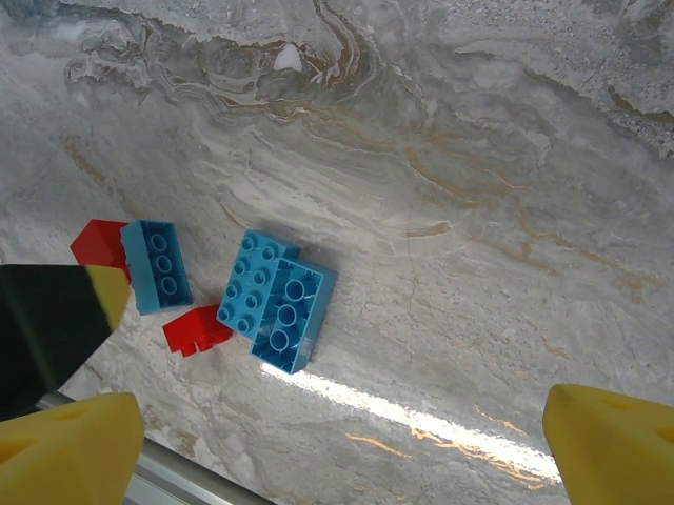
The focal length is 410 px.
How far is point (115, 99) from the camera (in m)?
0.334
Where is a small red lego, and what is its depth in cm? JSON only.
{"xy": [195, 331], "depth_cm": 26.1}
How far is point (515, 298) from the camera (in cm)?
21.8
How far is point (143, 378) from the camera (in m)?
0.317
